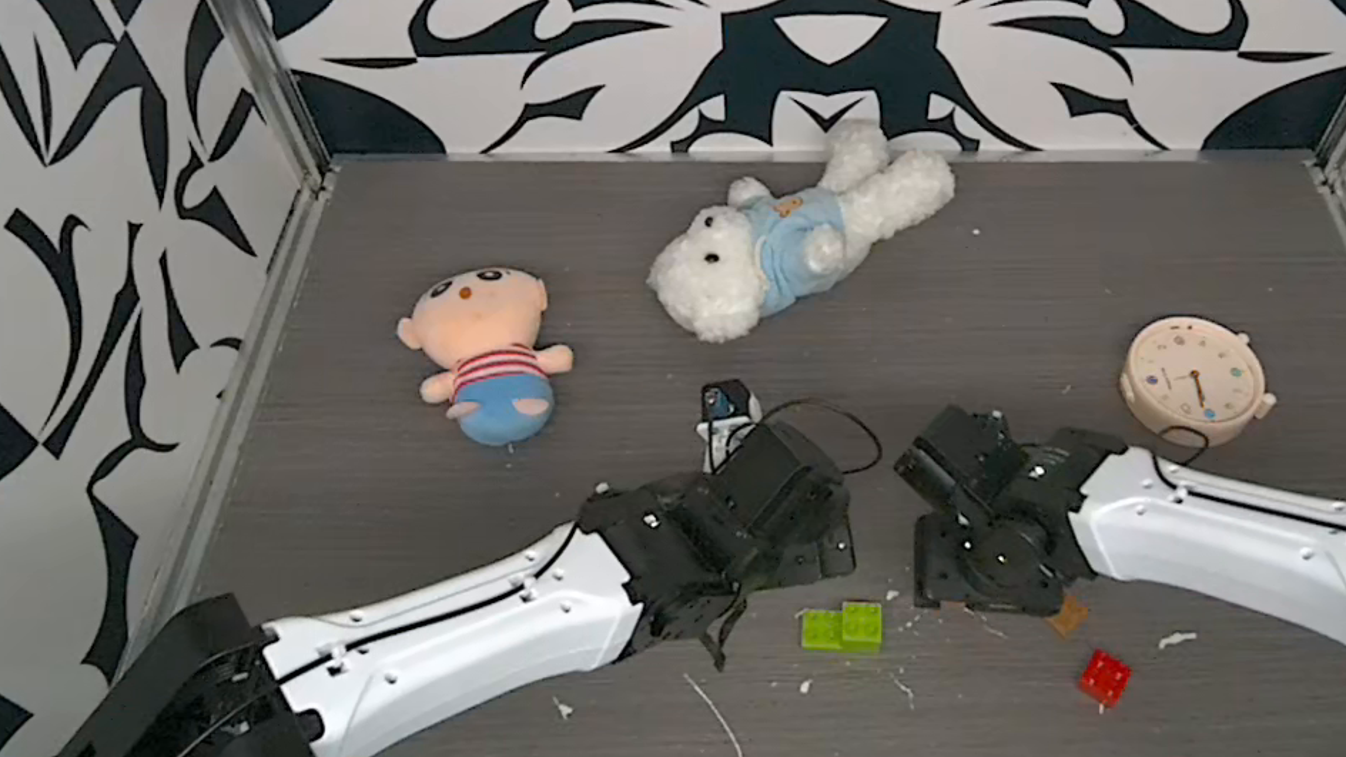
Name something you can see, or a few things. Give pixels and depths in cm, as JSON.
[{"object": "lime green 2x2 lego brick", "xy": [866, 622], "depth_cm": 86.8}, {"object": "white teddy bear blue shirt", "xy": [726, 268], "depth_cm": 102.0}, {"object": "pink round toy clock", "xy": [1184, 374], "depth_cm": 101.7}, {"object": "plush doll striped shirt", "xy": [485, 324], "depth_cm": 98.9}]
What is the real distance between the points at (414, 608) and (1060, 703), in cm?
56.2
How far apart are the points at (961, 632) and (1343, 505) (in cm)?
42.7
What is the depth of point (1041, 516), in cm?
63.6
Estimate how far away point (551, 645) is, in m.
0.532
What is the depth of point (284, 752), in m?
0.417
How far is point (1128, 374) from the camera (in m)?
1.017
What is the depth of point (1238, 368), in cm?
102.5
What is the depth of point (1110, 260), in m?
1.125
